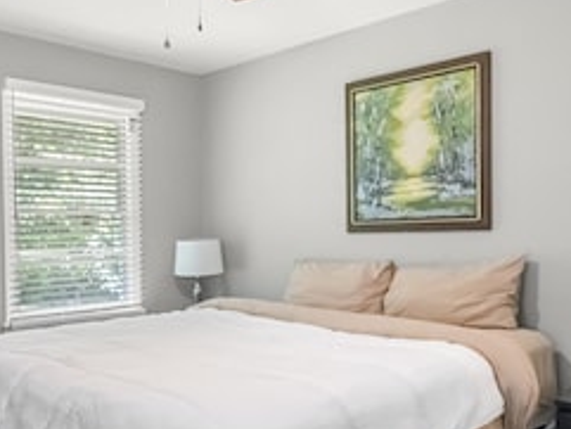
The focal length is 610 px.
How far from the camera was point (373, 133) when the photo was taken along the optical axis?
146 inches

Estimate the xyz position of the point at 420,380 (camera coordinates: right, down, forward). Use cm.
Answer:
(44, 55, 199)

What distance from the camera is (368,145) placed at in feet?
12.2

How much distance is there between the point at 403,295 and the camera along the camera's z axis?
3199 mm

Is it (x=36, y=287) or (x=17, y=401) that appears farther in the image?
(x=36, y=287)

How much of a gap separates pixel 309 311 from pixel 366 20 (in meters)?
1.76

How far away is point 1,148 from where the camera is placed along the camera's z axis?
3648 mm

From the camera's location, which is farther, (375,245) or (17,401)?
(375,245)

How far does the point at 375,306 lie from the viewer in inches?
134

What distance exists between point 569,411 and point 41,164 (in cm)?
323

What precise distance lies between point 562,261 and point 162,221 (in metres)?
2.73

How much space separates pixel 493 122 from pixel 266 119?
168 cm

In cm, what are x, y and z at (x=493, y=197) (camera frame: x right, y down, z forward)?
(108, -8, 321)

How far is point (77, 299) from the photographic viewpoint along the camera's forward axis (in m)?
4.02

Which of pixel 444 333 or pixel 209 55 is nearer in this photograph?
pixel 444 333

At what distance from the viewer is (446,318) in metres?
2.99

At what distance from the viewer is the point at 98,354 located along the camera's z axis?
7.51 feet

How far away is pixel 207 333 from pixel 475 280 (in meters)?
1.33

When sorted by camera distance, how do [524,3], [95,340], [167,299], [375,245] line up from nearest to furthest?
[95,340], [524,3], [375,245], [167,299]

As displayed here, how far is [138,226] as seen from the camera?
14.2 ft

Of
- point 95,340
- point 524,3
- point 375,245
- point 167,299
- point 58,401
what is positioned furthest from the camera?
point 167,299

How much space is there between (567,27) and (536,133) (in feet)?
1.66

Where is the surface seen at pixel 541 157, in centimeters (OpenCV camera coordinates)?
(126, -27, 304)
